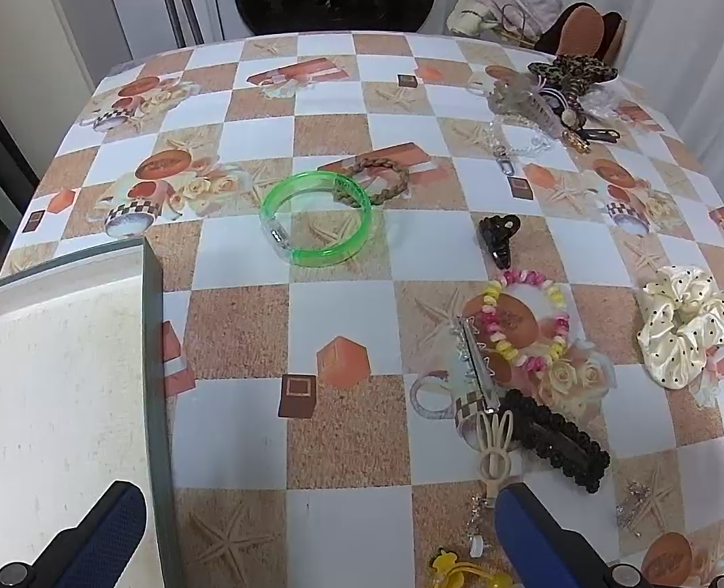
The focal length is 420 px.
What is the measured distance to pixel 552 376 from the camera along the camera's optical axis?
0.243 metres

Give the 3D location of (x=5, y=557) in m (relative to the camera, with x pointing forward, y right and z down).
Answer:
(0.147, -0.219, 0.152)

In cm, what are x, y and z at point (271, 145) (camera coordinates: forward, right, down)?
(34.2, -7.4, -13.0)

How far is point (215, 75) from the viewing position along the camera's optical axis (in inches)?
16.12

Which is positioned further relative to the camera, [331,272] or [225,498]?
[331,272]

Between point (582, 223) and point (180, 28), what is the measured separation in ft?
2.846

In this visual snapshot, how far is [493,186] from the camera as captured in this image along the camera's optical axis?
0.329 metres

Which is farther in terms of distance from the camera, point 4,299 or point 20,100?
point 20,100

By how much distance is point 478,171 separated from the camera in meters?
0.337

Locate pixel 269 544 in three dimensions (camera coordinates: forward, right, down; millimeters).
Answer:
(182, -46, 127)

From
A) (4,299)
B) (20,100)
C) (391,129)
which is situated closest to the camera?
(4,299)

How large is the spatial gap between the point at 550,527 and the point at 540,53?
2.019 feet

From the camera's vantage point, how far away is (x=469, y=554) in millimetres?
185

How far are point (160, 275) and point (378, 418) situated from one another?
0.564ft

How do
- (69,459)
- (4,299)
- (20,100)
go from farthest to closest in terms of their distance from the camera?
(20,100), (4,299), (69,459)

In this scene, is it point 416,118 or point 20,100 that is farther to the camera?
point 20,100

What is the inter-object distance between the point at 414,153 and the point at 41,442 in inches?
13.93

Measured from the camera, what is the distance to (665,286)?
25.6 cm

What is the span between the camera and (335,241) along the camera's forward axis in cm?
28.6

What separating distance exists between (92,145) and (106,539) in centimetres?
41.6

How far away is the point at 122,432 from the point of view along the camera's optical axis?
204 millimetres

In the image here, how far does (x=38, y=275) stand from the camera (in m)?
0.233

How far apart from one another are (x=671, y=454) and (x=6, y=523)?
1.459 ft
